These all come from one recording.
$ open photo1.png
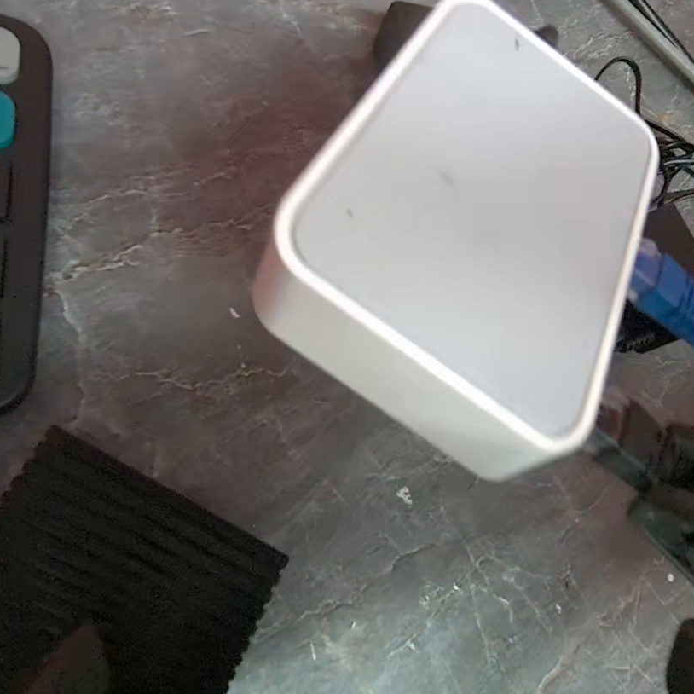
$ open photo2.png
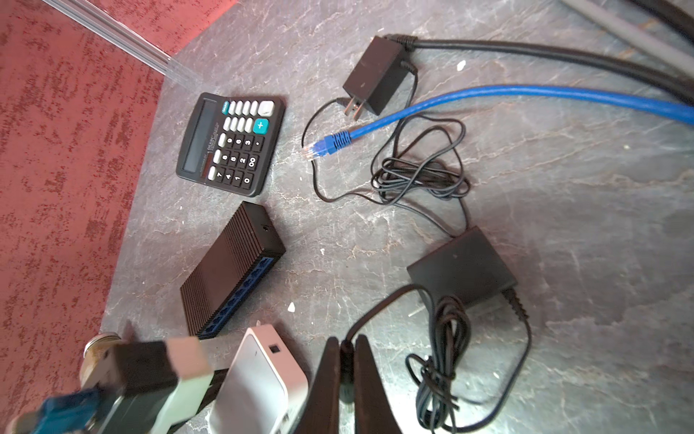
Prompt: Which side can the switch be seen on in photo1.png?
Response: right

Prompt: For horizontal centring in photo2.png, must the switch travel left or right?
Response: right

